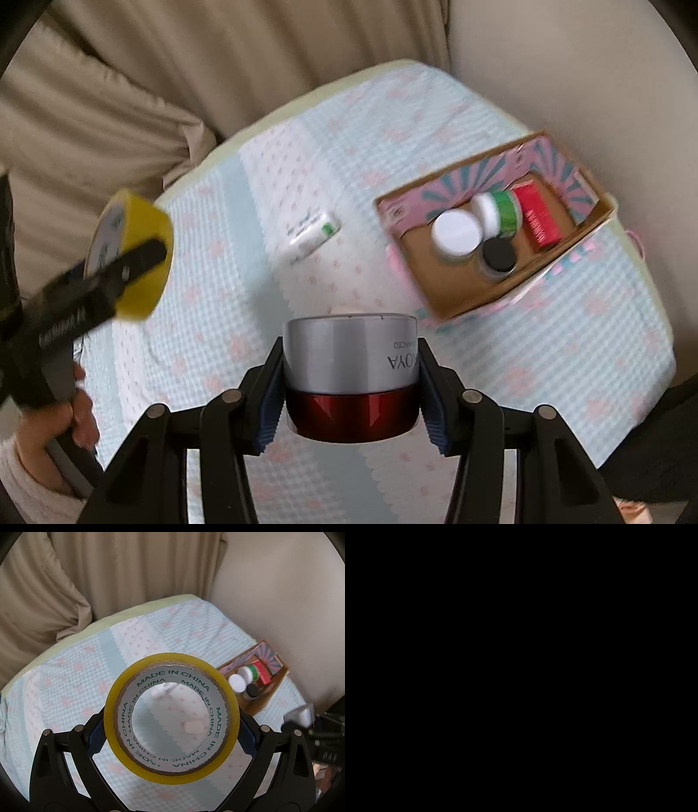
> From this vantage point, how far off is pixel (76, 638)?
50.8 cm.
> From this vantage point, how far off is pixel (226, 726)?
7.8 cm.
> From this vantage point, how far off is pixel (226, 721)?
7.9 cm.
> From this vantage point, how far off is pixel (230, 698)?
8.5 cm.
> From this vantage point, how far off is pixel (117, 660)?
45.8 cm.
